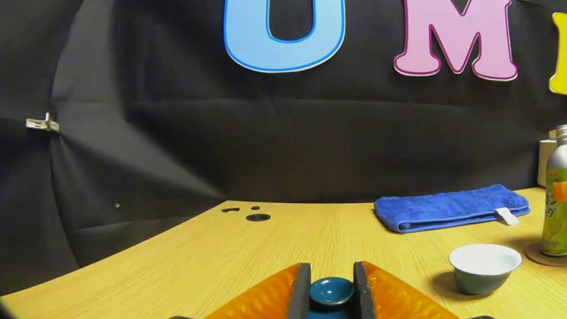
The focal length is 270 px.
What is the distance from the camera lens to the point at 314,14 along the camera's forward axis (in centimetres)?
51.0

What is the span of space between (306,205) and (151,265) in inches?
16.38

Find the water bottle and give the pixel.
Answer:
(564, 210)

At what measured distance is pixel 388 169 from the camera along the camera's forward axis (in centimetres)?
59.4

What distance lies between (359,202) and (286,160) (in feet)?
0.706

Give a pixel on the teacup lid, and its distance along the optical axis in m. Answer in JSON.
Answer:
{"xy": [331, 311], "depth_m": 0.107}

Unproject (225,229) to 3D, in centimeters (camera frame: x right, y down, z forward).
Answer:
(-11.4, 15.0, 48.6)

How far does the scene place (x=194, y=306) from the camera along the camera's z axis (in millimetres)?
225

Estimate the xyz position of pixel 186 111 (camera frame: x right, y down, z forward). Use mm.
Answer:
(-240, -126, 606)

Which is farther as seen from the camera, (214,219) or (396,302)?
(214,219)

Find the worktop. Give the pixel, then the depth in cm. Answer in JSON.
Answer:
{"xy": [201, 253], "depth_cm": 36.5}

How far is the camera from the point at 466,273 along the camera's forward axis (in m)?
0.183

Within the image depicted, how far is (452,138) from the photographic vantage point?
549 mm

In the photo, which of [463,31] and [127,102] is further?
[127,102]

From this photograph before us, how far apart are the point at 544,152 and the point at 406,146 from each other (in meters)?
0.456

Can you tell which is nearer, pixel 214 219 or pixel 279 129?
pixel 214 219

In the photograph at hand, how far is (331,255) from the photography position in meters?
0.354

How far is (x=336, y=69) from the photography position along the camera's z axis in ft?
1.792

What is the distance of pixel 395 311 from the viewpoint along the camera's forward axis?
8.3 cm

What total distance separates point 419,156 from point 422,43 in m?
0.311
